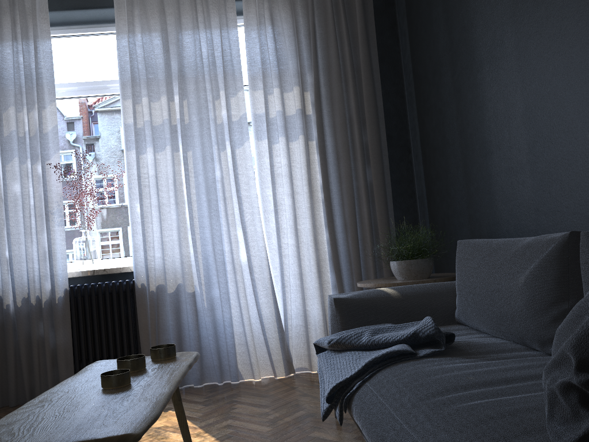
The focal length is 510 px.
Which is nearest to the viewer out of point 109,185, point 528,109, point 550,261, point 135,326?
point 550,261

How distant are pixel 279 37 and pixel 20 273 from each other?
237 cm

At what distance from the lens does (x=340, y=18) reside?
3638 mm

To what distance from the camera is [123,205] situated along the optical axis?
3.85 meters

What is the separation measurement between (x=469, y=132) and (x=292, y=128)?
1.23 m

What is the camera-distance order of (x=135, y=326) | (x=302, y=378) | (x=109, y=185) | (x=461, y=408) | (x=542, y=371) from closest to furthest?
(x=461, y=408) < (x=542, y=371) < (x=302, y=378) < (x=135, y=326) < (x=109, y=185)

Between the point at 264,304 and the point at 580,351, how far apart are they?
269 cm

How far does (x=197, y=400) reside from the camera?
3.02m

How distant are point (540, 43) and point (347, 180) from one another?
5.42ft

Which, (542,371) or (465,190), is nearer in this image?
(542,371)

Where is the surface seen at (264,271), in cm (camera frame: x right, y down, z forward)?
(-20, 29, 347)

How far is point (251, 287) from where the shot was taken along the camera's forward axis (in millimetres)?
3479

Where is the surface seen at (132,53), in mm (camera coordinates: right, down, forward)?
(-1110, -1201, 3485)

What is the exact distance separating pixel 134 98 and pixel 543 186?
8.56 feet

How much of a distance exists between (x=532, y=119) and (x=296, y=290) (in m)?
1.90

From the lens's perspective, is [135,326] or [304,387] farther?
[135,326]

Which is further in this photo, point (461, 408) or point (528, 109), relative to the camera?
point (528, 109)

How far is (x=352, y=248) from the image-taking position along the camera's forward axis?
3.52m

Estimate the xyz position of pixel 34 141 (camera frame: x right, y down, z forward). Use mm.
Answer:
(-1738, -582, 3405)

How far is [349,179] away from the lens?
139 inches

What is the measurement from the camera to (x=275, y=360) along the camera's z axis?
3.40 metres

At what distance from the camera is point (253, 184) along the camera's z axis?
3528 mm

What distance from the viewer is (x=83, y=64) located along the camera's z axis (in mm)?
3891
